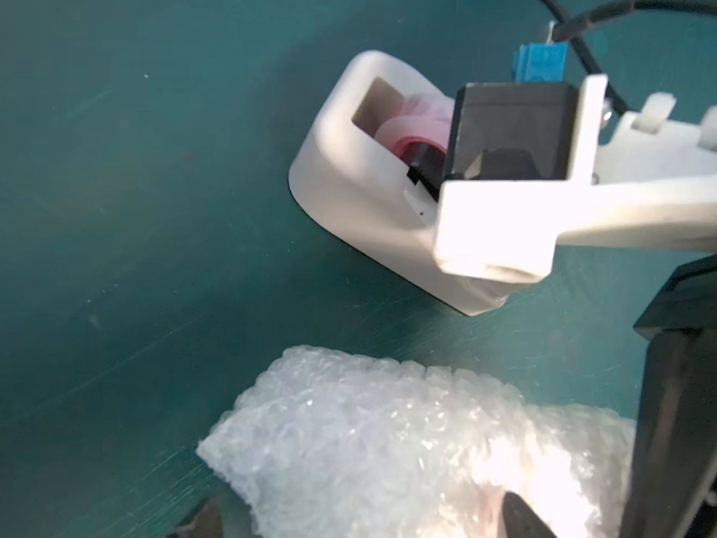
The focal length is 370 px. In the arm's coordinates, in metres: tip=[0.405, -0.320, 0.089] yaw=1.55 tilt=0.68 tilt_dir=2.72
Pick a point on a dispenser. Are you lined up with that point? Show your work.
Dispenser: at (353, 181)
Where the gripper would land, going straight down: (314, 419)
Gap right in the picture ≈ 0.005 m
Gap up in the picture ≈ 0.087 m
Picture right, in the arm's axes = (cos(yaw), sin(yaw)) = (cos(1.55), sin(1.55)) = (0.021, 1.000)
Picture up, in the arm's axes = (-sin(yaw), cos(yaw)) = (-1.000, 0.021)
Move = gap right * picture right + gap up * picture up = 0.005 * (0.021, 1.000) + 0.087 * (-1.000, 0.021) = (-0.087, 0.007) m
Goal = tip + move = (0.405, -0.320) + (-0.087, 0.007) = (0.318, -0.313) m
Length of the move = sqrt((-0.087)^2 + 0.007^2) = 0.087 m
Lined up (within 0.02 m)? 0.087 >= 0.02, so no
